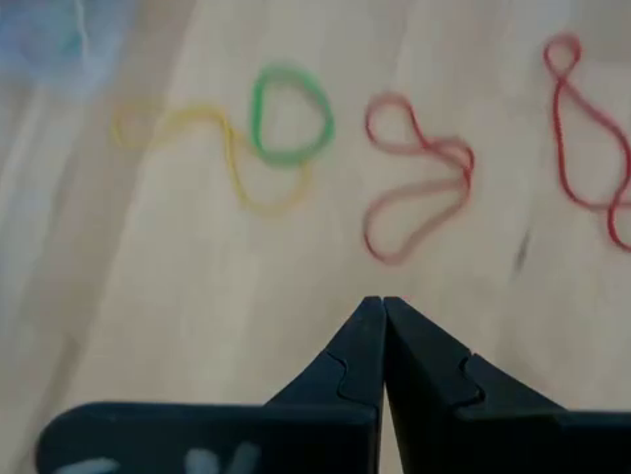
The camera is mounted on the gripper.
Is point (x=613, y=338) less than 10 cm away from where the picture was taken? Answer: Nope
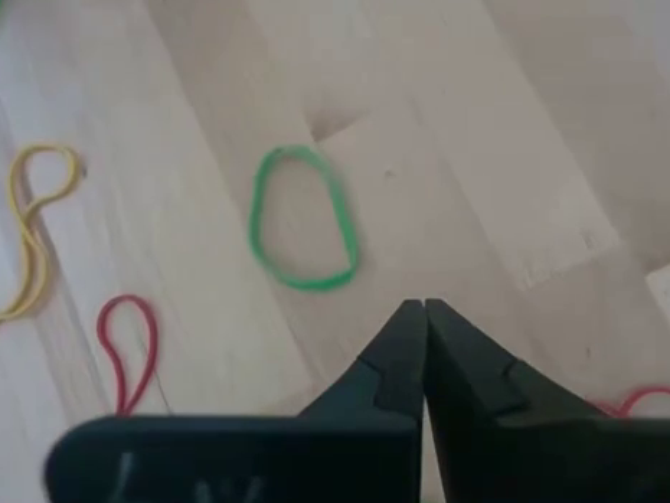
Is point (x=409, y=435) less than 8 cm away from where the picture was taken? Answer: Yep
